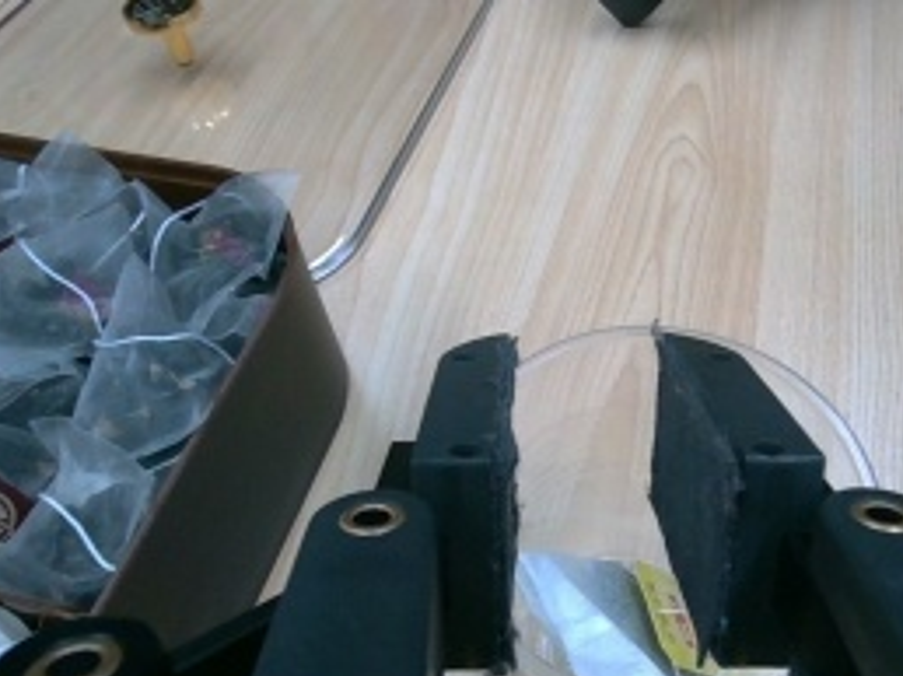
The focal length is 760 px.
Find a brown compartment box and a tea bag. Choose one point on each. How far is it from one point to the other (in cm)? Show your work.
Brown compartment box: pixel (208, 541), depth: about 18.2 cm
Tea bag: pixel (47, 569), depth: about 16.1 cm
Difference in the image plane: about 2.6 cm
Depth difference = 18.2 - 16.1 = 2.1 cm
Distance = sqrt(difference in the image plane^2 + depth difference^2) = sqrt(2.6^2 + 2.1^2) = 3.3 cm
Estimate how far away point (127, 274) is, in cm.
18.8
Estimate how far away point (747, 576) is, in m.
0.085
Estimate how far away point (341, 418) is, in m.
0.245
